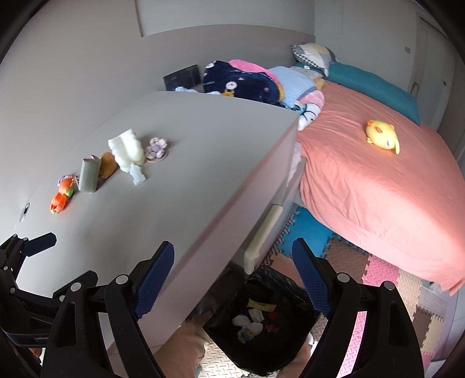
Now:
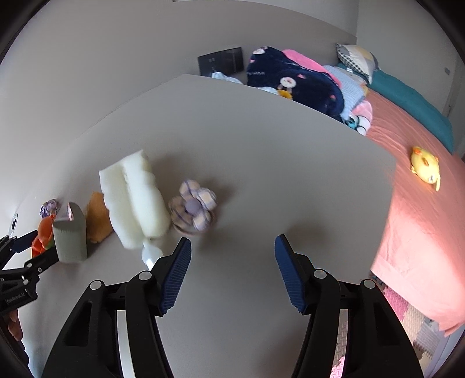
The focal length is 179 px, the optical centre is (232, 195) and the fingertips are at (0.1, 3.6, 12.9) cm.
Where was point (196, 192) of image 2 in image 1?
[158, 142]
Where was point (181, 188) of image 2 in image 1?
[150, 141]
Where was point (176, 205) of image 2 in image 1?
[148, 149]
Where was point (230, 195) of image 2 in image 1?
[177, 143]
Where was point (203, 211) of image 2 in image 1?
[161, 149]
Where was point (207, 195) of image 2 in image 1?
[162, 141]
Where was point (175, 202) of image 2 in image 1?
[148, 148]
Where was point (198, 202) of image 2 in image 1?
[158, 146]
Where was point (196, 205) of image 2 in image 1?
[158, 147]
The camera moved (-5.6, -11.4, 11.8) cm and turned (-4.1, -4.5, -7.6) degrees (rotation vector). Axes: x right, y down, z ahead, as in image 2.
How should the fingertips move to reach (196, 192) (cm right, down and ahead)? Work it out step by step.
In image 1: (158, 142)
Lens distortion: too large to triangulate
Depth by eye: about 13.8 cm
Right of the camera = (x - centre x) * depth / focal length = (196 - 232) * 13.8 / 179 = -2.8 cm
Down from the camera = (y - centre y) * depth / focal length = (192 - 195) * 13.8 / 179 = -0.2 cm
Offset = (right, down, depth) - fingertips = (-2.8, -0.2, 13.8) - (0.1, 3.6, 12.9) = (-2.9, -3.8, 0.9) cm
Would the fingertips close on that exact spot? no
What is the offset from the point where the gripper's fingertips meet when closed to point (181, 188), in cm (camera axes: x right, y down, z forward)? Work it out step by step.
In image 1: (150, 141)
Lens distortion: too large to triangulate
Depth by eye: about 13.9 cm
Right of the camera = (x - centre x) * depth / focal length = (181 - 232) * 13.9 / 179 = -4.0 cm
Down from the camera = (y - centre y) * depth / focal length = (188 - 195) * 13.9 / 179 = -0.5 cm
Offset = (right, down, depth) - fingertips = (-4.0, -0.5, 13.9) - (0.1, 3.6, 12.9) = (-4.1, -4.1, 1.0) cm
Would the fingertips close on that exact spot? no
